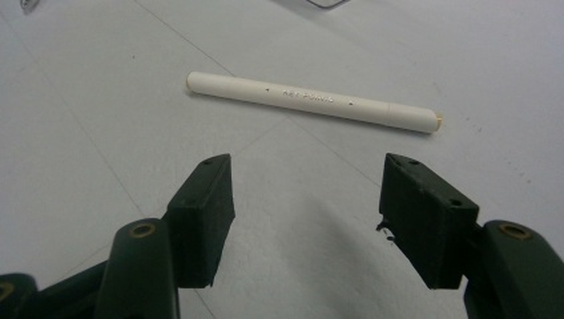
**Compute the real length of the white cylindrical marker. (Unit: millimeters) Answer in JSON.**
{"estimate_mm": 144}

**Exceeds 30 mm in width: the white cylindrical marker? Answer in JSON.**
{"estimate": false}

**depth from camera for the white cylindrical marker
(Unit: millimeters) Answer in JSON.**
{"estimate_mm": 155}

